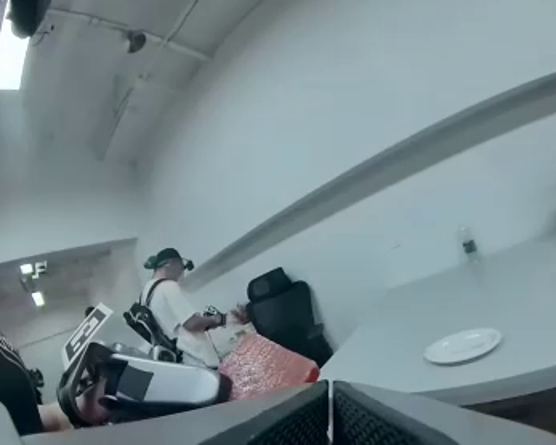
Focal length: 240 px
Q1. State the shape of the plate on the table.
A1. The plate is round.

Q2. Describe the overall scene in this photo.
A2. The view is tilted and shows an indoor room with pale walls and a white table holding a plate and a bottle. A person in a cap and a white top stands near a black chair, beside a red bumpy-looking item. Dark gripper fingers show at the bottom edge.

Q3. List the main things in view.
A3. Plate, bottle, table, black chair, person, red bumpy item, gripper

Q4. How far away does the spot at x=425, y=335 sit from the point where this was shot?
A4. 53.3cm

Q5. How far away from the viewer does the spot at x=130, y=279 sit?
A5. 283.7cm

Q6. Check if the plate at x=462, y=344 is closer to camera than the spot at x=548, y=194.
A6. yes

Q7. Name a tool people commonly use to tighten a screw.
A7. A screwdriver

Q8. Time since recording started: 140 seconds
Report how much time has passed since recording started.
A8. 140 seconds

